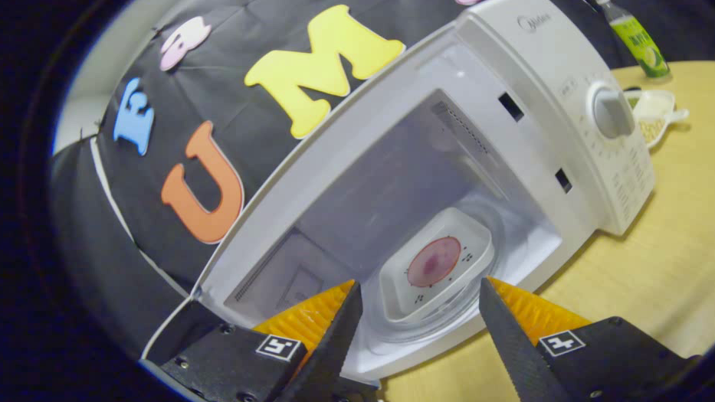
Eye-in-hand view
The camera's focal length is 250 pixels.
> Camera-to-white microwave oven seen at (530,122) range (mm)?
132
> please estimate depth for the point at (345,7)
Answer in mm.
449
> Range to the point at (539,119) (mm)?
127
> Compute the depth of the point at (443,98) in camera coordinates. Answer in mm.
145
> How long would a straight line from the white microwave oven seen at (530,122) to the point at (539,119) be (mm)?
7
